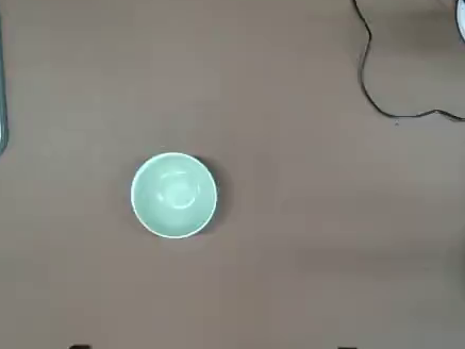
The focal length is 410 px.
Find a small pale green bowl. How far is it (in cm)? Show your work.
Position in the image: (175, 193)
Opposite edges: (131, 195), (217, 195)
Apparent span = 217 − 131 = 86 px
Physical span ≈ 12.4 cm
Depth = focal length × physical span / apparent span = 410 × 12.4 / 86 = 59.1 cm
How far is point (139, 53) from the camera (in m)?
0.61
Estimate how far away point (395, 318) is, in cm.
65.4
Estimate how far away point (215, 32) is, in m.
0.60
